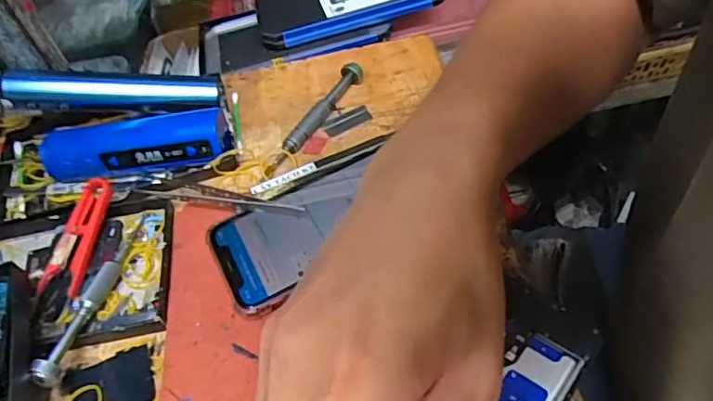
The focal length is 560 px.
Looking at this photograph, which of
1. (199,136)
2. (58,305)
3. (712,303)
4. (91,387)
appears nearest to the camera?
(712,303)

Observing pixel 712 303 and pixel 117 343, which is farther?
pixel 117 343

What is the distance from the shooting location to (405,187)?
8.09 inches

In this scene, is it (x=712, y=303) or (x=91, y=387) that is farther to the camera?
(x=91, y=387)

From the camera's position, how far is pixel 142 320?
1.075 ft

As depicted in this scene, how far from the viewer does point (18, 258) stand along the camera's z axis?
383 mm

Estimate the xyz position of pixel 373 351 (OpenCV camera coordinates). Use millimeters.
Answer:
(5, 42, 156)

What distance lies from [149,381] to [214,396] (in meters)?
0.042

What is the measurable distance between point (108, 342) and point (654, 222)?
359 millimetres

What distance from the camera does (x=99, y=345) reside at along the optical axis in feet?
1.092

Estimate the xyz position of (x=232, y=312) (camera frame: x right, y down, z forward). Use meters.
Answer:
(-0.074, 0.067, 0.333)

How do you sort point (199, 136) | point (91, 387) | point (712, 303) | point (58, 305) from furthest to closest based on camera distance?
point (199, 136), point (58, 305), point (91, 387), point (712, 303)

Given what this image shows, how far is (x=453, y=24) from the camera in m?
0.524

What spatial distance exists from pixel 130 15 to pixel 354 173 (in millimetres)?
505

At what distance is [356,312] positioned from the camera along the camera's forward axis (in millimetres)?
167

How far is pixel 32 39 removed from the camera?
15.53 inches

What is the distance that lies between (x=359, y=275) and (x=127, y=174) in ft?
0.931

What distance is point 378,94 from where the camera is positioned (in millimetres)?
442

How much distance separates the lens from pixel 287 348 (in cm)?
16.9

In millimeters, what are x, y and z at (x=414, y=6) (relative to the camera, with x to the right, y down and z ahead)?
(52, -174, 498)

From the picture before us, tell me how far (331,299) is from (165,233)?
9.28 inches

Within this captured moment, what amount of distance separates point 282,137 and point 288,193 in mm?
73

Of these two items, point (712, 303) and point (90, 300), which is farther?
point (90, 300)
